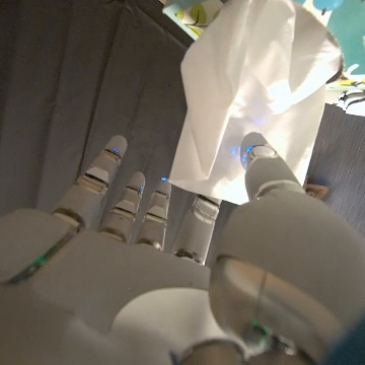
Q: Less than 5 centimeters from the camera: is that where the tissue at pixel (255,85) is?
A: Nope
Q: Less than 30 centimeters from the camera: is that where the surface at (153,123) is?
A: Nope
Q: Less than 20 centimeters from the camera: is that where the surface at (305,29) is?
A: Yep
Q: Less than 90 centimeters from the camera: is that where the surface at (30,24) is?
A: Yep
Q: Less than 27 centimeters from the camera: is that where the surface at (362,70) is?
A: Yep
Q: Less than 75 centimeters from the camera: is that where the surface at (85,138) is?
A: Yep
Q: what depth is the surface at (242,54) at
[centimetres]
A: 10.0 centimeters
Q: Where along the depth axis is the surface at (106,76), counting from the camera? [centimetres]
A: 58.2 centimeters
